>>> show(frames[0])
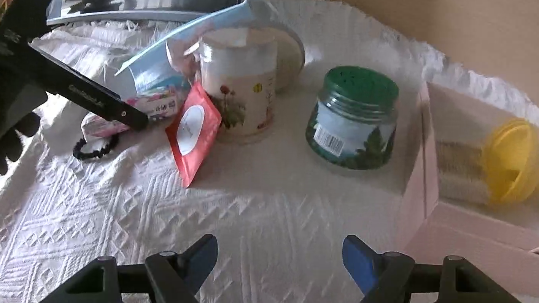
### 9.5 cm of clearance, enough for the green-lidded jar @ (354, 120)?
yes

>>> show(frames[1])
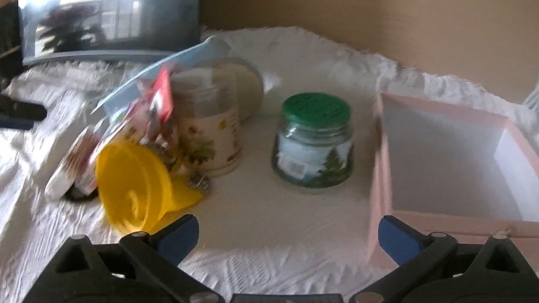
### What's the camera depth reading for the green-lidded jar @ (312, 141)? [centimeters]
24.0 cm

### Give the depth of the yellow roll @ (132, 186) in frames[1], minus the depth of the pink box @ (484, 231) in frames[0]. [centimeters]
9.5 cm

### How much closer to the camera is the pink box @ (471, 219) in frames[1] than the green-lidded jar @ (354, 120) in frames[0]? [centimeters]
5.4 cm

